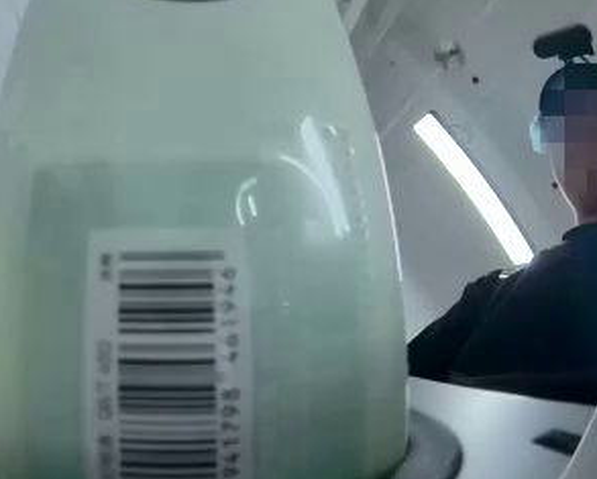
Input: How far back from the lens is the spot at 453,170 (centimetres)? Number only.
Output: 196.6
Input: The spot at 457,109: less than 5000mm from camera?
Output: yes
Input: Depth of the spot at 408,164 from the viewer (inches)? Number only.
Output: 104.6
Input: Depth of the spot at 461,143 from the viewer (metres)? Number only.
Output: 1.855
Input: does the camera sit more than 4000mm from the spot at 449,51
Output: no
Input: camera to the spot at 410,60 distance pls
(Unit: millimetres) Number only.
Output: 2373
